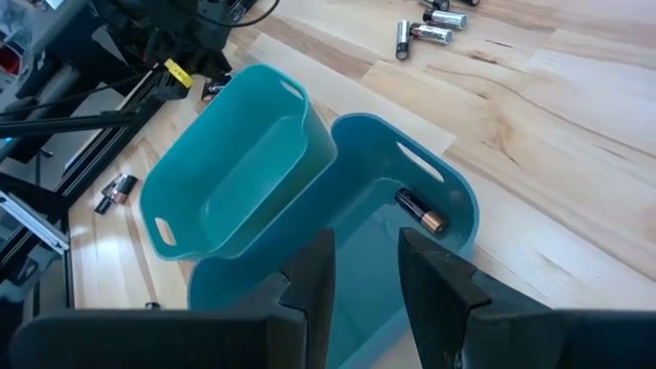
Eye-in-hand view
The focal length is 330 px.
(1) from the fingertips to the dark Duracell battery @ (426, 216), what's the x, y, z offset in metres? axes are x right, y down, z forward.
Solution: (0.065, 0.005, 0.152)
